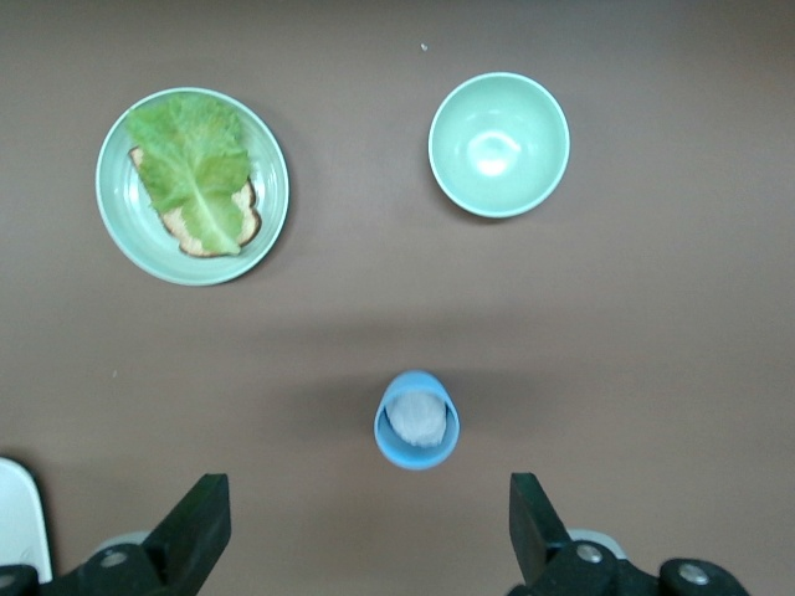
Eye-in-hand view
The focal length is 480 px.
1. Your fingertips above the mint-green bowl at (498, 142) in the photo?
No
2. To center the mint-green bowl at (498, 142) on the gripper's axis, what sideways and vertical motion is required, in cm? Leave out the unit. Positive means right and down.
[11.1, -20.0]
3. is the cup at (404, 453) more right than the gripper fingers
Yes
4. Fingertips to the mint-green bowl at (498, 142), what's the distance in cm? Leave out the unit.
42.1
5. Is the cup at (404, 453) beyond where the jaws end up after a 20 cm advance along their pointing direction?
Yes
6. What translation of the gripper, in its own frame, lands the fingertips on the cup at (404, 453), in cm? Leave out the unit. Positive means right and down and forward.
[1.3, 11.3, 30.0]
